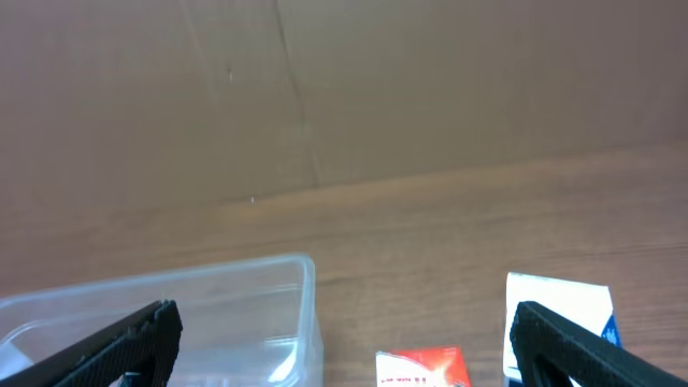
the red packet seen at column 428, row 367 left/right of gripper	right
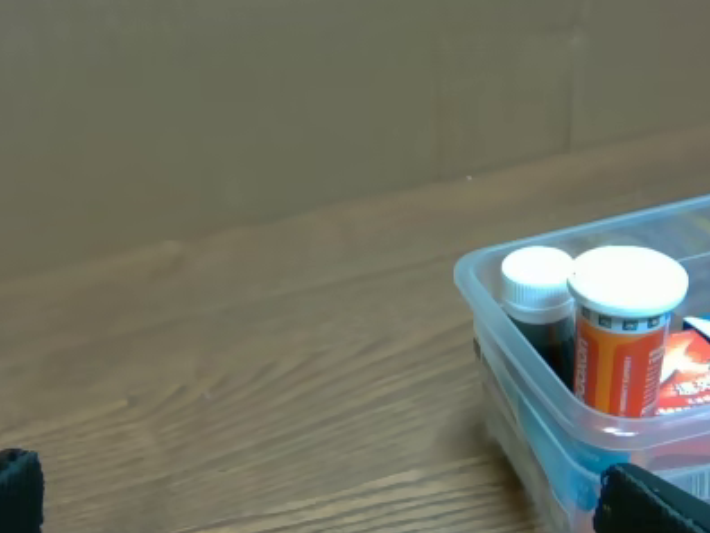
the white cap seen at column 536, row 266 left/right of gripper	right
